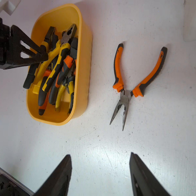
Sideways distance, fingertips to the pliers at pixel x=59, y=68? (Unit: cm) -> Left by 10.8 centimetres.
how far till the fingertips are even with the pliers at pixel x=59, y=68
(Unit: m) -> Around 0.202 metres.
